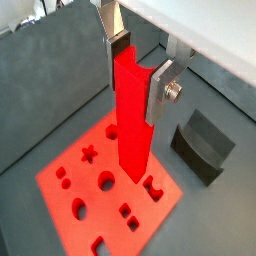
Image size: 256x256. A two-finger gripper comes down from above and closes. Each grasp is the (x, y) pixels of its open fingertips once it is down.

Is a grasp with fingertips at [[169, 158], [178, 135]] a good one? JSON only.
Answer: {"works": false, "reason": "off_balance"}

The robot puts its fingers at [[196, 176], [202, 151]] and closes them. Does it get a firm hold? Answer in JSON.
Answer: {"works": true}

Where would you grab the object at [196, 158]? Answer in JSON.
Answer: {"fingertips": [[188, 170], [200, 150]]}

